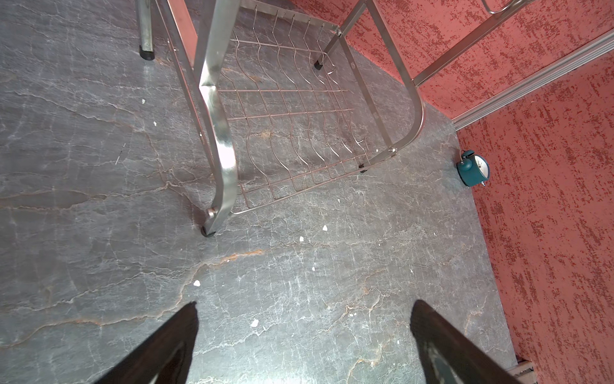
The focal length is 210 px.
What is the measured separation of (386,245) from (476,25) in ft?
1.888

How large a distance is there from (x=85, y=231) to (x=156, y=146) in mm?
104

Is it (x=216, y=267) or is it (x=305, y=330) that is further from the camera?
(x=305, y=330)

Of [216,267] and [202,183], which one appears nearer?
[216,267]

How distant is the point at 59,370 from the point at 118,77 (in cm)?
27.1

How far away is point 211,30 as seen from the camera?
0.372 feet

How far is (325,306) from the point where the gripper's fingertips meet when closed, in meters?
0.238

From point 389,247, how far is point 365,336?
0.153 m

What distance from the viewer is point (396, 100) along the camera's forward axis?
619mm

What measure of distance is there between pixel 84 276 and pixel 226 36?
22.6cm

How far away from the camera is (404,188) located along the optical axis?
500mm

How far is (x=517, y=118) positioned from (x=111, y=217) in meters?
1.035

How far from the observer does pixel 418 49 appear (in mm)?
603

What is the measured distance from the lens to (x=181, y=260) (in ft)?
0.764

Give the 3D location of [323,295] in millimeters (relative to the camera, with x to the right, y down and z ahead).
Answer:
(27, 141, 310)

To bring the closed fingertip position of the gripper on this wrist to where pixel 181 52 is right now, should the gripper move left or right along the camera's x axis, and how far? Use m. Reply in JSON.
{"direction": "left", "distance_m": 0.082}

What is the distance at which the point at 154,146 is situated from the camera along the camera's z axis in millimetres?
252

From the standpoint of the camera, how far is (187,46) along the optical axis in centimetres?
14.2

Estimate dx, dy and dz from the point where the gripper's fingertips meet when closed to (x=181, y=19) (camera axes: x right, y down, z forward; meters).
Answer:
(-0.083, -0.160, 0.052)

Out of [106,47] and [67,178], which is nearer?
[67,178]

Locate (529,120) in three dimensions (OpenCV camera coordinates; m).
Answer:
(0.702, -0.205, 0.675)

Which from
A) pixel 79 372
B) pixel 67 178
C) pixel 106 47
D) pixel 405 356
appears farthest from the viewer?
pixel 405 356

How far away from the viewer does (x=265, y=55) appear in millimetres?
393

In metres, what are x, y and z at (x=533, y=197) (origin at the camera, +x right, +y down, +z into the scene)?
(0.671, 0.018, 0.632)

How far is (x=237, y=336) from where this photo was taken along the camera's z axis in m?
0.239

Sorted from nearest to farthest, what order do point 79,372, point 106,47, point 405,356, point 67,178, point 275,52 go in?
1. point 79,372
2. point 67,178
3. point 106,47
4. point 405,356
5. point 275,52

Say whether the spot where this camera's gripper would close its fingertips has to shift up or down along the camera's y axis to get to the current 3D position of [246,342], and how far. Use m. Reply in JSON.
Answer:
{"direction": "down", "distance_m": 0.108}
